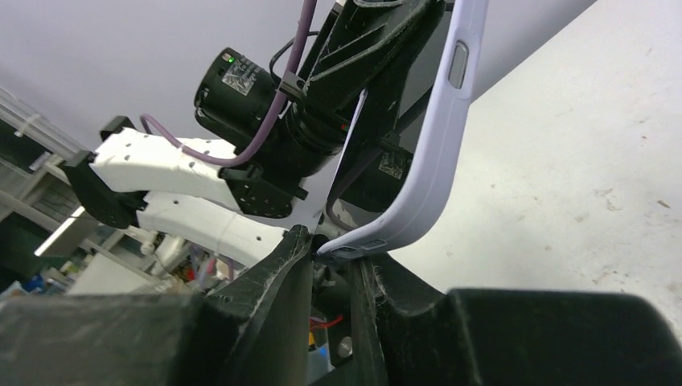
farther one between the spot at (41,199) and the spot at (677,158) - The spot at (41,199).
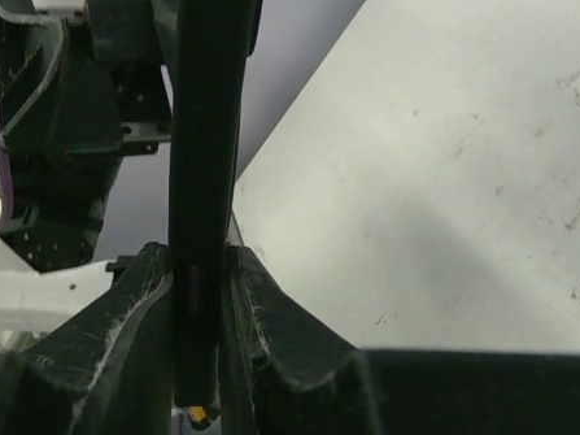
farther one between the spot at (458,236) and the spot at (56,12) - The spot at (458,236).
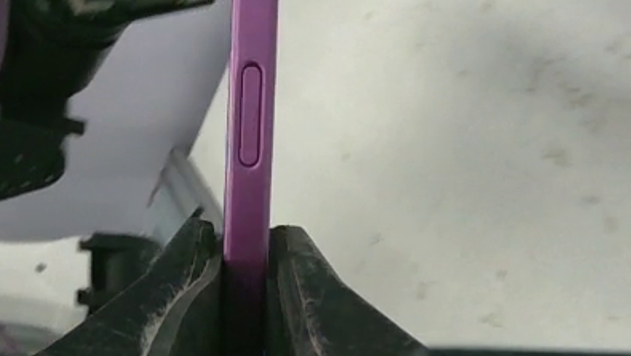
farther one between the spot at (182,300) and the spot at (243,69) - The spot at (243,69).
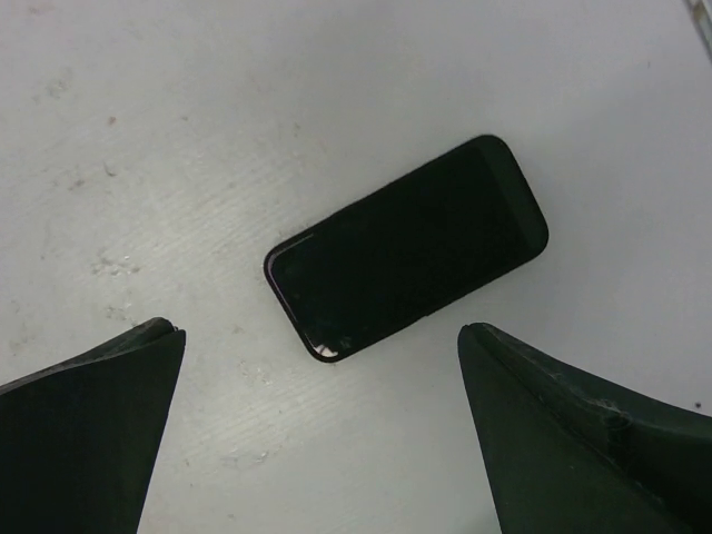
farther one between the spot at (293,379) and the spot at (139,346) - The spot at (293,379).
